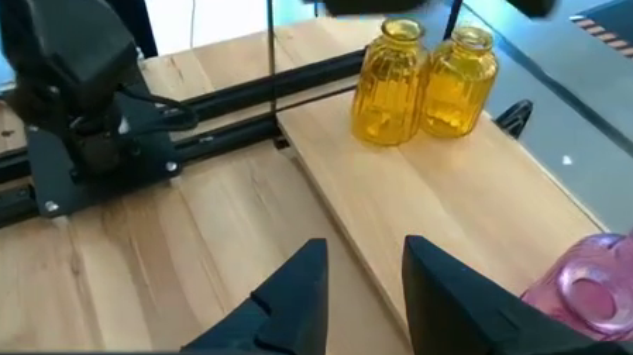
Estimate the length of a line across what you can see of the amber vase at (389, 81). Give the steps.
Real size: about 5.2 cm
Edge pixels: (359, 77), (419, 85)
Size in pixels = sqrt((419 - 359)^2 + (85 - 77)^2) = 61 px
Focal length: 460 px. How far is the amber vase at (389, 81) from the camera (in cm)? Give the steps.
Distance from the camera = focal length * real size / size in pixels = 460 * 5.2 / 61 = 39.2 cm
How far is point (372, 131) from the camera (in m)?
0.419
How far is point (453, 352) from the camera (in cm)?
7.2
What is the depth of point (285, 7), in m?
2.156
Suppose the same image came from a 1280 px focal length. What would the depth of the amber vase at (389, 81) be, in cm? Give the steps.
Distance from the camera = focal length * real size / size in pixels = 1280 * 5.2 / 61 = 109.1 cm
